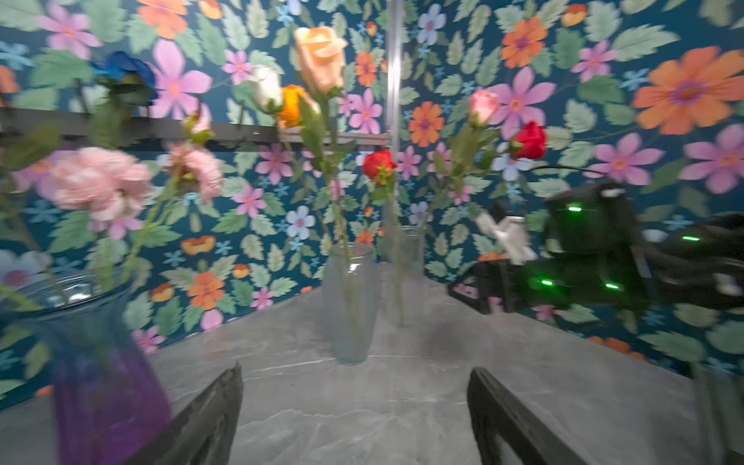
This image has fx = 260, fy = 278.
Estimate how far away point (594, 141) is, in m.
0.522
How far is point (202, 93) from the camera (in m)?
0.514
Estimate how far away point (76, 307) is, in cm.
24.5
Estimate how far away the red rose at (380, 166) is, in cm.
60.7
